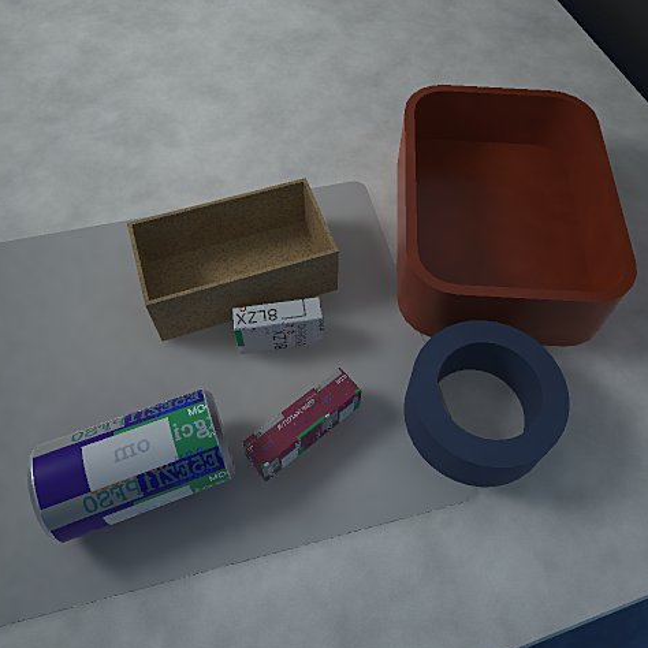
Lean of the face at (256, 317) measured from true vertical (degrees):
90°
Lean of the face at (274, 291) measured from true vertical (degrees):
0°
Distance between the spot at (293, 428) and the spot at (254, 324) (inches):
3 in
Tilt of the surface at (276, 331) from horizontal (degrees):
89°
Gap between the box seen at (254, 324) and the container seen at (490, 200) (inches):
3 in
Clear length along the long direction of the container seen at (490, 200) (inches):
9 in
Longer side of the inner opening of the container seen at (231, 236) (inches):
6 in
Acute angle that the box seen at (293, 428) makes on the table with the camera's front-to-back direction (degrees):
51°
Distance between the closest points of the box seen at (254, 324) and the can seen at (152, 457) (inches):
2 in
